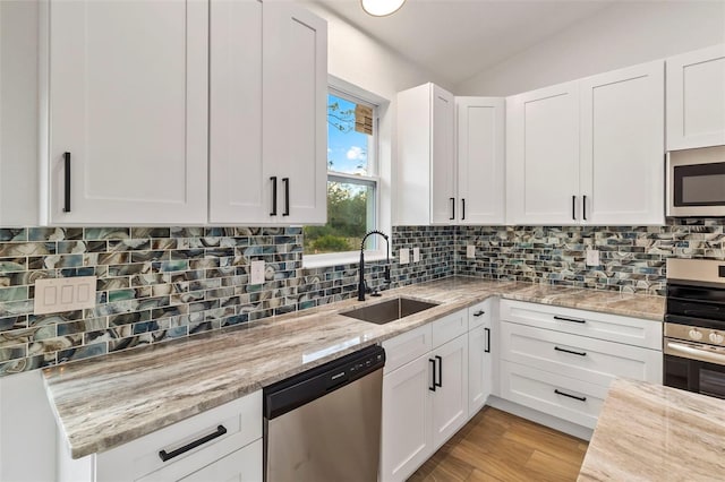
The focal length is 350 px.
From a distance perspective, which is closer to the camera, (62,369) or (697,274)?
(62,369)

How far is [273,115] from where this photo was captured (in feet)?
4.80

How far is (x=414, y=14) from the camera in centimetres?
237

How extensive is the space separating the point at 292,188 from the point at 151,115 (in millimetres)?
589

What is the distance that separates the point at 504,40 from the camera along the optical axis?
9.22 feet

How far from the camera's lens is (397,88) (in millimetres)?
2701

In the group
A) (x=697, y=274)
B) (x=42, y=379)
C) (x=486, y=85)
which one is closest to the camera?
(x=42, y=379)

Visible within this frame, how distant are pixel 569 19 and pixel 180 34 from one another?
287 cm

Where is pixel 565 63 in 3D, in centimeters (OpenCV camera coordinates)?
(165, -144, 282)

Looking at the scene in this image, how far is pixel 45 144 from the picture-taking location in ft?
3.17

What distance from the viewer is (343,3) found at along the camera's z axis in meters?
2.15

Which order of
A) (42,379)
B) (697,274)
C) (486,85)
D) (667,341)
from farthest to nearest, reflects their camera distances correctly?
(486,85) → (697,274) → (667,341) → (42,379)

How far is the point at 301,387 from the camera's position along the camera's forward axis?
3.94ft

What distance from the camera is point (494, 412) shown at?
8.52ft

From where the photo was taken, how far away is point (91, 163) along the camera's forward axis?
1.00 m

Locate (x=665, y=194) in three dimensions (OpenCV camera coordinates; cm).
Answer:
(188, -29, 216)

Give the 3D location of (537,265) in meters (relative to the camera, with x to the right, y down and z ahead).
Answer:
(1.47, 0.21, 2.94)

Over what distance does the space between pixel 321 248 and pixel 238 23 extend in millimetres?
1299

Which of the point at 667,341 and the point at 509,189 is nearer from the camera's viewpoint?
the point at 667,341

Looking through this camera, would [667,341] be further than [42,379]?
Yes

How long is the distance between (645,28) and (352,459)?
3.35m

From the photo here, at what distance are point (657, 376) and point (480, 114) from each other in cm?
208

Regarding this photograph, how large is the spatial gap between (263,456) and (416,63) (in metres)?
2.90
